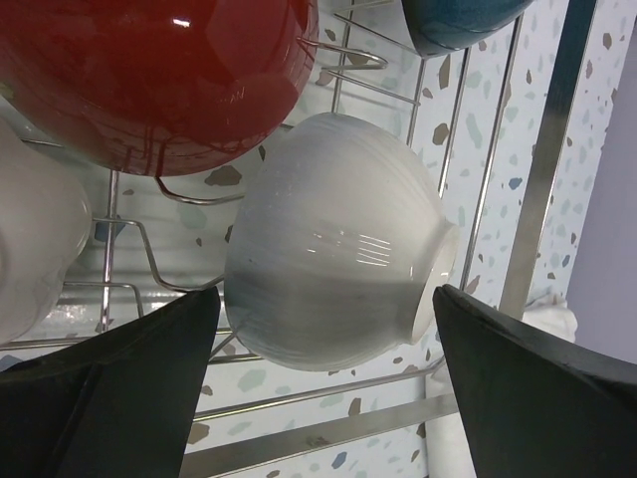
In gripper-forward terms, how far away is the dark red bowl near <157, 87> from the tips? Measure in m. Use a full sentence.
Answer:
Along the tool axis, the dark red bowl near <157, 87> sits beyond the tool tip by 0.016 m.
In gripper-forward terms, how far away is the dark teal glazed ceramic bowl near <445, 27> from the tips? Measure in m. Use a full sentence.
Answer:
Along the tool axis, the dark teal glazed ceramic bowl near <445, 27> sits beyond the tool tip by 0.095 m.
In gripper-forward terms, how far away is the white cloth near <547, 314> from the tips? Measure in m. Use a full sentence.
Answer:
Along the tool axis, the white cloth near <547, 314> sits beyond the tool tip by 0.118 m.
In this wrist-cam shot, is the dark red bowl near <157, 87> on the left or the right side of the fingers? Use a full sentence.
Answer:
With respect to the fingers, the dark red bowl near <157, 87> is located on the left.
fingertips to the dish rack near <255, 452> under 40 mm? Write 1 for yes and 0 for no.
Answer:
0
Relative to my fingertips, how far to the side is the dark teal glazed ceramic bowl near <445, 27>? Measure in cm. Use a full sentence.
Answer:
Relative to the jaws, the side-to-side position of the dark teal glazed ceramic bowl near <445, 27> is 5.2 cm to the right.
